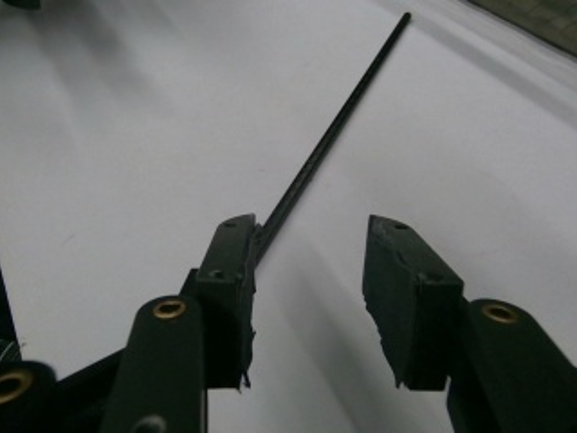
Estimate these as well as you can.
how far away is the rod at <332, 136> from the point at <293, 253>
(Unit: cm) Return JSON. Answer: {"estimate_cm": 6.0}
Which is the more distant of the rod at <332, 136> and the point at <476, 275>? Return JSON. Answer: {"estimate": "rod at <332, 136>"}
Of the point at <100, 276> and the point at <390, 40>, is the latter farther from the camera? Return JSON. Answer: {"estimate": true}
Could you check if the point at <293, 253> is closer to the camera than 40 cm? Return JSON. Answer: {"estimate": true}
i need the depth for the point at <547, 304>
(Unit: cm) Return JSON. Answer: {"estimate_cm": 13.0}
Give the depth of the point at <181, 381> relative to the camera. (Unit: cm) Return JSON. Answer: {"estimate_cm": 5.1}
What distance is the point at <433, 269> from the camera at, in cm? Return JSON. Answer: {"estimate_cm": 7.5}
